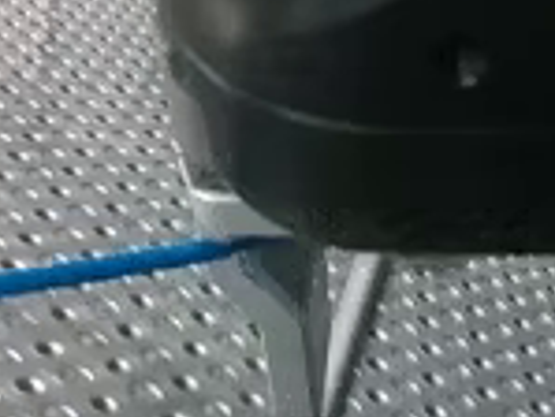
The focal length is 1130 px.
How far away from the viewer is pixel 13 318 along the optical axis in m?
0.353

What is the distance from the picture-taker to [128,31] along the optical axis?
61.7cm

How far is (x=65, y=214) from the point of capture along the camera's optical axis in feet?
1.368

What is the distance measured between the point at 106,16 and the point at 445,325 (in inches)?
11.56

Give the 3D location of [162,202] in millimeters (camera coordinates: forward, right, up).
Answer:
(447, -44, 2)

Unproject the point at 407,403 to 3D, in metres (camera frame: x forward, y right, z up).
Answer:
(0.363, 0.042, -0.063)

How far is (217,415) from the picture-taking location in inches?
13.23

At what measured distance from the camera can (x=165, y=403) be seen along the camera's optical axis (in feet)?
1.086

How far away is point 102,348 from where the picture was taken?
34.8 cm

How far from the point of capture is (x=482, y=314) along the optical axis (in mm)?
436

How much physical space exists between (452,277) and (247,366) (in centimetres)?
12.5

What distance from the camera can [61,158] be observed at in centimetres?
46.1

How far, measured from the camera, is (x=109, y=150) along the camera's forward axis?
0.479m

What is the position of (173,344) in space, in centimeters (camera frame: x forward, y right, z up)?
(35.9, -3.3, -4.3)

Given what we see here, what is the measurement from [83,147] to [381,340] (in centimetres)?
15.3

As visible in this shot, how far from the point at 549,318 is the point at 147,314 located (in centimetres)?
17.0
